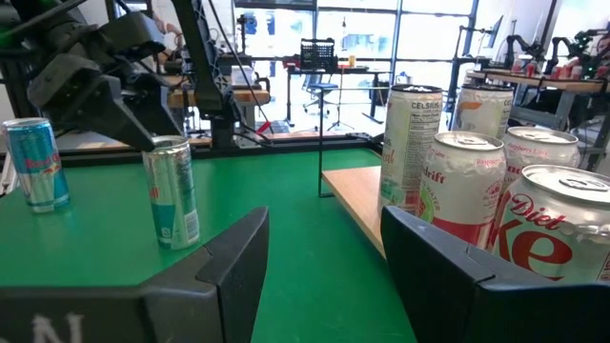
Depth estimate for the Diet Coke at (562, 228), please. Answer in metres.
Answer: 0.164 m
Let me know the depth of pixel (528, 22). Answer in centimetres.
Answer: 285.4 cm
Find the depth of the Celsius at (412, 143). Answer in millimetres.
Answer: 317 mm
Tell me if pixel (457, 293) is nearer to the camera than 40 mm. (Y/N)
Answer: N
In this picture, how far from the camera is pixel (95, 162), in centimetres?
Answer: 65.5 cm
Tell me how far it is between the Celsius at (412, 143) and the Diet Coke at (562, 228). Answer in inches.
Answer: 6.5 in
